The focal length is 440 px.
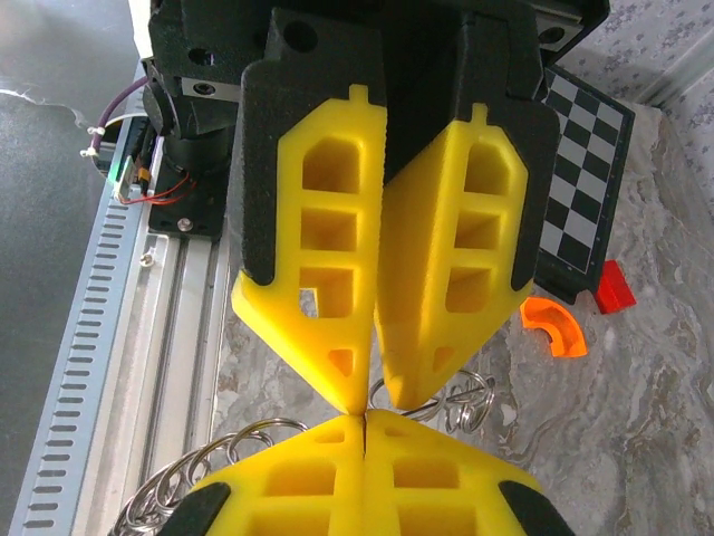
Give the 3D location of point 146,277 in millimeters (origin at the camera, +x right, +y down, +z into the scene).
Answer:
(-202, 9, 413)

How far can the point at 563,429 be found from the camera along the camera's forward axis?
1.502ft

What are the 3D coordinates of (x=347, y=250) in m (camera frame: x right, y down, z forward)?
(-0.002, -0.004, 0.087)

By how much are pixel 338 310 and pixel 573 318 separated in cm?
48.0

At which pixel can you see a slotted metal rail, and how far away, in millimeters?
[102,370], 370 millimeters

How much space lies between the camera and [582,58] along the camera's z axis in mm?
744

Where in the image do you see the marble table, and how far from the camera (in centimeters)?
(658, 424), 49.1 centimeters

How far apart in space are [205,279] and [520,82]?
0.385m

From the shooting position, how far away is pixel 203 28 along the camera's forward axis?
3.47 inches

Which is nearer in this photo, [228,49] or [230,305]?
[228,49]

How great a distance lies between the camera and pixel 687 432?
497 millimetres

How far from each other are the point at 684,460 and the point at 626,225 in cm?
30.9

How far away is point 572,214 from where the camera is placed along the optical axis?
21.20 inches

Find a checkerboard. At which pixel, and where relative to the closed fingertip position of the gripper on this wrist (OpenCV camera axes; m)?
(586, 168), offset (0.306, -0.171, 0.491)

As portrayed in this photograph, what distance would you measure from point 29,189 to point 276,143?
1.507 ft

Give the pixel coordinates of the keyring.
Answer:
(463, 398)

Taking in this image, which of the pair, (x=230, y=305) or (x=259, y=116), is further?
(x=230, y=305)

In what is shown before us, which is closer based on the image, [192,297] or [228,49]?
[228,49]

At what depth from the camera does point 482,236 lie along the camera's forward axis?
0.098m

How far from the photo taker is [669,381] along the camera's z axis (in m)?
0.521

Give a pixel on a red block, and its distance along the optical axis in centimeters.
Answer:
(614, 288), 52.1 centimeters

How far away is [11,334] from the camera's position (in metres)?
0.363
